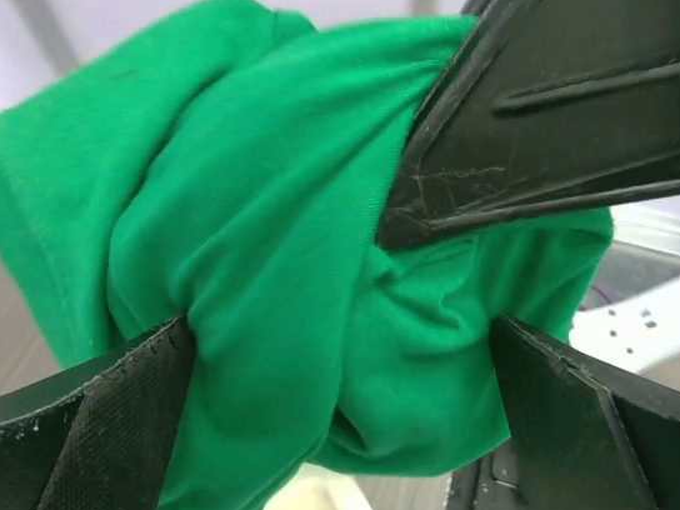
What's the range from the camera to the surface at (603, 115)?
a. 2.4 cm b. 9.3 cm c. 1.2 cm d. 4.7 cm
b
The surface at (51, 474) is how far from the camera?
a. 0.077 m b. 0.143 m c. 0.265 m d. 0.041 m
a
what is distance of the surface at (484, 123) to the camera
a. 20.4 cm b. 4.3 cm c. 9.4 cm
c
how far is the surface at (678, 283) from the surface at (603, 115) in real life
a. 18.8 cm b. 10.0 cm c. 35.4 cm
c
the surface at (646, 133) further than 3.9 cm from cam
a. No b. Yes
b
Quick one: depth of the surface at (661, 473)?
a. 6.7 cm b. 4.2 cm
a
